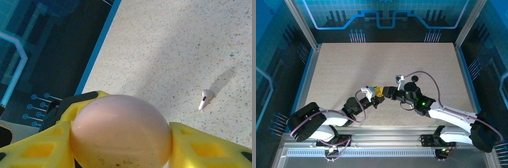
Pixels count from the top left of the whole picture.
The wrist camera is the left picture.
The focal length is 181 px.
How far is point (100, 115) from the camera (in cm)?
7.8
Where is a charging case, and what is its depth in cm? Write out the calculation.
Location: (121, 133)
Edges: (71, 134), (171, 134)
Size in pixels = 171 - 71 = 100 px
True size: about 4.5 cm
Distance = focal length * true size / size in pixels = 181 * 4.5 / 100 = 8.1 cm
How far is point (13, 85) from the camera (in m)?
0.601
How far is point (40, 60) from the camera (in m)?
0.638
